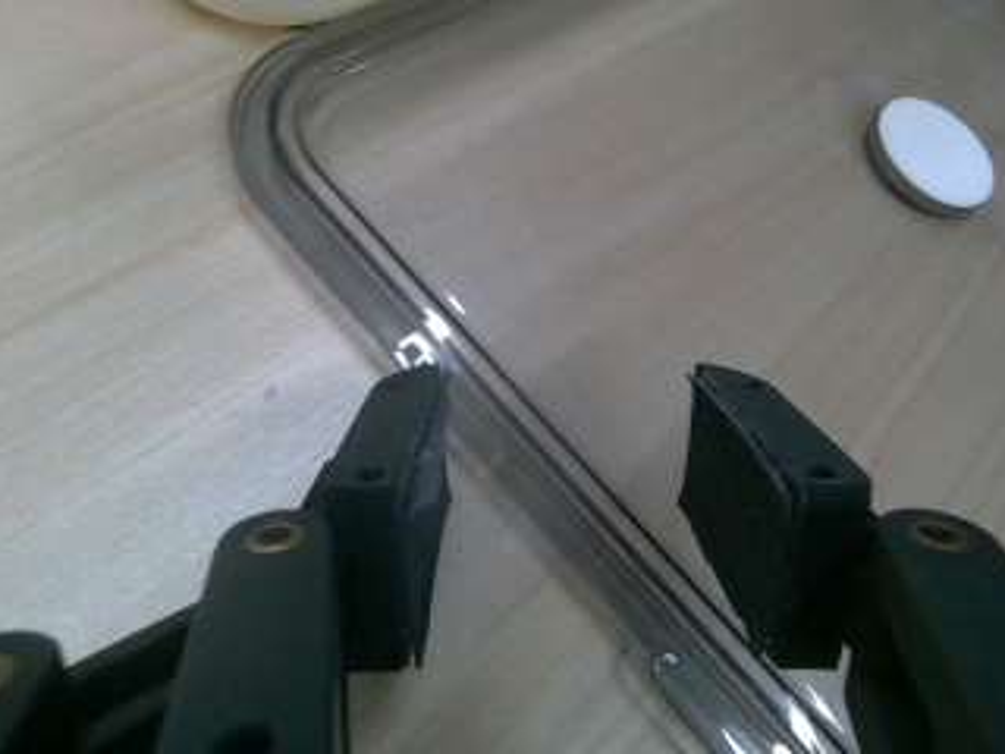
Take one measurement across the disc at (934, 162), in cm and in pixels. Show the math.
Real size ~ 3.5 cm
Endpoints: (880, 108), (978, 206)
Size in pixels = sqrt((978 - 880)**2 + (206 - 108)**2) = 139 px
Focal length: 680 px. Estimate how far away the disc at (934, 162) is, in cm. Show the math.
Distance from the camera = focal length * real size / size in pixels = 680 * 3.5 / 139 = 17.1 cm
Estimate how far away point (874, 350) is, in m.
0.15
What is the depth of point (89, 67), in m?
0.12
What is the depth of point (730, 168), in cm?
16.0
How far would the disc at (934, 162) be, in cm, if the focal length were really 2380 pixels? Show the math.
Distance from the camera = focal length * real size / size in pixels = 2380 * 3.5 / 139 = 59.9 cm
